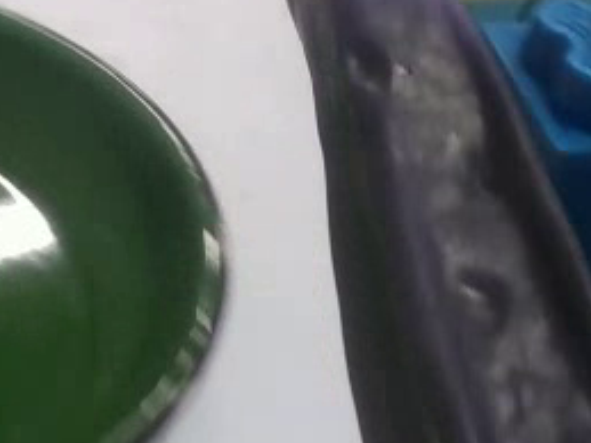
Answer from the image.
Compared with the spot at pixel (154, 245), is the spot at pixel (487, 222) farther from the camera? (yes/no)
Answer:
no
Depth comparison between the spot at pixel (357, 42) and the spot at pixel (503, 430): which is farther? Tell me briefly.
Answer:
The spot at pixel (357, 42) is further away.
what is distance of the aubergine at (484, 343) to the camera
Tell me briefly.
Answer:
About 7.2 inches.
